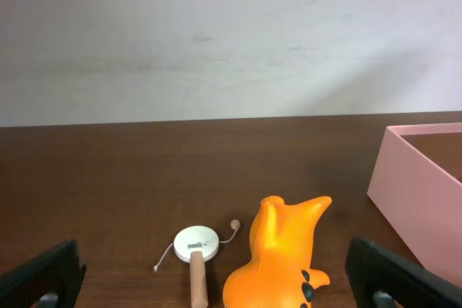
1. Does the ray from the fingers go within 50 mm of the orange toy?
no
2. how far is the wooden handle away from the gripper tips
183 mm
3. Along the line the hand is pointing, how far ahead of the fingertips does the orange toy lie?
72 mm
